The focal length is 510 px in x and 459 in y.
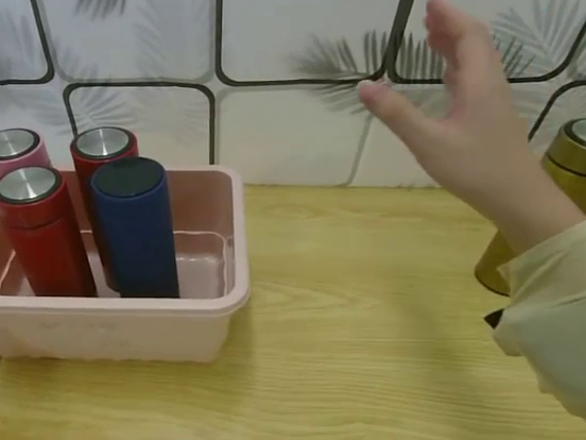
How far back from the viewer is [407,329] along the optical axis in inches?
23.45

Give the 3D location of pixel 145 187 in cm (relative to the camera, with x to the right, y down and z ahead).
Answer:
(-12.1, -3.0, 41.0)

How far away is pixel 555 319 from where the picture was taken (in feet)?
1.04

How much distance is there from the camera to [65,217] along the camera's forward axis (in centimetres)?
42.3

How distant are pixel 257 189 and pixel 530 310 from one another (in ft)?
1.58

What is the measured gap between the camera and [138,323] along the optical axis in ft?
1.43

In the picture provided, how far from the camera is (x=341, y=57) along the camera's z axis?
1.995 ft

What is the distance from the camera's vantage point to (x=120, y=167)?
41.8cm

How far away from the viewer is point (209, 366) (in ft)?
1.69

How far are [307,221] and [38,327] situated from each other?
392 millimetres

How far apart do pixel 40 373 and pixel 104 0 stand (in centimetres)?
44.4

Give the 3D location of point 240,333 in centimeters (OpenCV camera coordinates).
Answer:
(-5.7, 13.7, 55.4)

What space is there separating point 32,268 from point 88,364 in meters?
0.14

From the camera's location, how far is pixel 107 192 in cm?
40.1

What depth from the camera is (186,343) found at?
0.46 meters

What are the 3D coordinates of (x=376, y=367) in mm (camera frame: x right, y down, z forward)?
(82, 168, 555)
